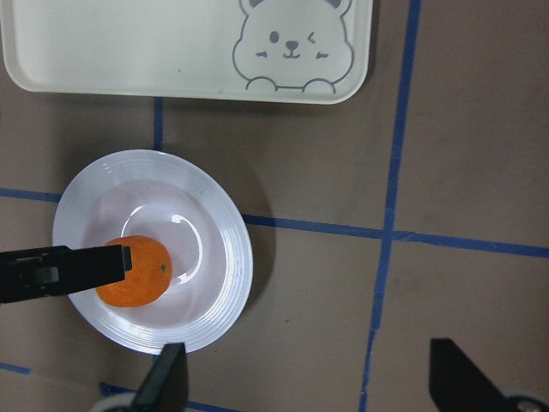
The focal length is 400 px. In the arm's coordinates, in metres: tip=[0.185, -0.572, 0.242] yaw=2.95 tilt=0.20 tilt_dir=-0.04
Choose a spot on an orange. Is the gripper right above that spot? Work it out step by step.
Orange: pixel (146, 282)
Spot straight below the gripper: (339, 231)
Offset right in the image ≈ -0.178 m
Offset up in the image ≈ -0.041 m
Image right, in the arm's axes = (cos(yaw), sin(yaw)) = (cos(2.95), sin(2.95)) = (-0.982, 0.190)
Image up, in the arm's axes = (-sin(yaw), cos(yaw)) = (-0.190, -0.982)
Move = offset right × image right + offset up × image up = -0.178 × (-0.982, 0.190) + (-0.041) × (-0.190, -0.982) = (0.183, 0.006) m
Target = tip + move = (0.185, -0.572) + (0.183, 0.006) = (0.368, -0.566) m
Length of the move = √(0.183² + 0.006²) = 0.183 m
Lined up (within 0.02 m)? 0.183 ≥ 0.02, so no
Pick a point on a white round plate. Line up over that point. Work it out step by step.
White round plate: pixel (149, 193)
Spot straight below the gripper: (339, 231)
Offset right in the image ≈ -0.194 m
Offset up in the image ≈ 0.040 m
Image right, in the arm's axes = (cos(yaw), sin(yaw)) = (cos(2.95), sin(2.95)) = (-0.982, 0.190)
Image up, in the arm's axes = (-sin(yaw), cos(yaw)) = (-0.190, -0.982)
Move = offset right × image right + offset up × image up = -0.194 × (-0.982, 0.190) + 0.040 × (-0.190, -0.982) = (0.183, -0.076) m
Target = tip + move = (0.185, -0.572) + (0.183, -0.076) = (0.368, -0.648) m
Length of the move = √(0.183² + (-0.076)²) = 0.198 m
Lined up already (within 0.02 m)? 0.198 ≥ 0.02, so no
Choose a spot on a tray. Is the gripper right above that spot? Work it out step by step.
Tray: pixel (268, 51)
Spot straight below the gripper: (339, 231)
Offset right in the image ≈ -0.067 m
Offset up in the image ≈ 0.176 m
Image right, in the arm's axes = (cos(yaw), sin(yaw)) = (cos(2.95), sin(2.95)) = (-0.982, 0.190)
Image up, in the arm's axes = (-sin(yaw), cos(yaw)) = (-0.190, -0.982)
Move = offset right × image right + offset up × image up = -0.067 × (-0.982, 0.190) + 0.176 × (-0.190, -0.982) = (0.032, -0.186) m
Target = tip + move = (0.185, -0.572) + (0.032, -0.186) = (0.217, -0.758) m
Length of the move = √(0.032² + (-0.186)²) = 0.189 m
Lined up (within 0.02 m)? 0.189 ≥ 0.02, so no
